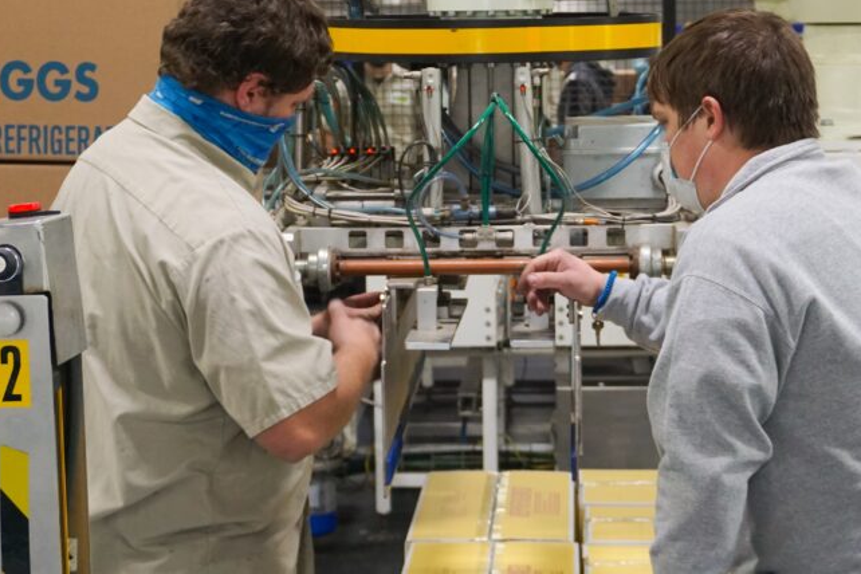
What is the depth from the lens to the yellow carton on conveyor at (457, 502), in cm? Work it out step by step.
Edges: (415, 506), (492, 506)
Physical size parallel to the image plane ≈ 16.3 cm
Apparent size = 492 - 415 = 77 px
Focal length ≈ 1410 px
Depth = focal length × physical size / apparent size = 1410 × 16.3 / 77 = 298.5 cm
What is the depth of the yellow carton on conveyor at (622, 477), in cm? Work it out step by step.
Edges: (578, 476), (656, 476)
Physical size parallel to the image plane ≈ 17.8 cm
Apparent size = 656 - 578 = 78 px
Depth = focal length × physical size / apparent size = 1410 × 17.8 / 78 = 321.8 cm
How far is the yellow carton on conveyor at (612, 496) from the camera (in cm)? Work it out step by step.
Edges: (579, 495), (655, 494)
Physical size parallel to the image plane ≈ 16.8 cm
Apparent size = √((655 - 579)² + (495 - 494)²) = 76 px
Depth = focal length × physical size / apparent size = 1410 × 16.8 / 76 = 311.7 cm
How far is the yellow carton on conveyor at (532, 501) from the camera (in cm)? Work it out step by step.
Edges: (495, 506), (574, 506)
Physical size parallel to the image plane ≈ 16.8 cm
Apparent size = 574 - 495 = 79 px
Depth = focal length × physical size / apparent size = 1410 × 16.8 / 79 = 299.8 cm
